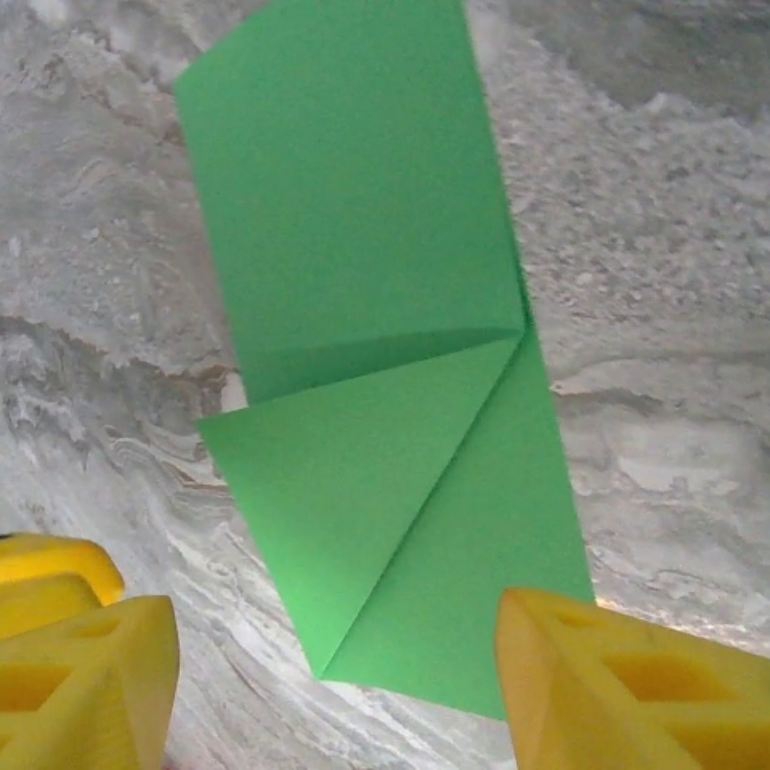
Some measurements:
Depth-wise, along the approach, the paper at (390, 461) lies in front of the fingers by 7 cm.
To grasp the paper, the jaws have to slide right.
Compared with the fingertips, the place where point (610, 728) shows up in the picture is lower.
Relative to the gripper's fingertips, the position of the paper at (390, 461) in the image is higher.
